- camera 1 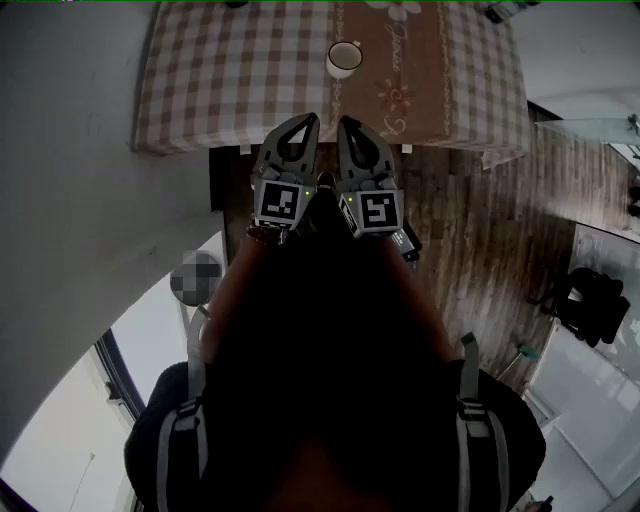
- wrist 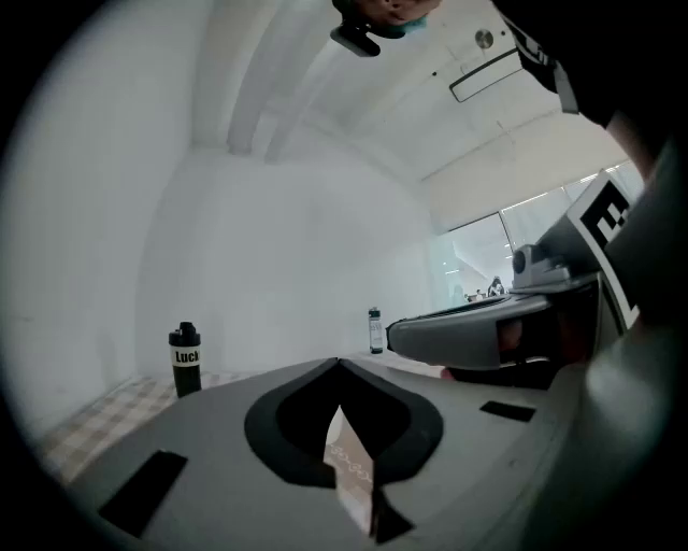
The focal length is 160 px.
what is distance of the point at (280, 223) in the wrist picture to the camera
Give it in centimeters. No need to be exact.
69
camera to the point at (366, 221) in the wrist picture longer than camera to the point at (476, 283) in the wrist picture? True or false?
False.
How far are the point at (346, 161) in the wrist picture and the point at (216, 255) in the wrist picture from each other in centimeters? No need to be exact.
113
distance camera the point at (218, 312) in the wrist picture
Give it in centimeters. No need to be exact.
48
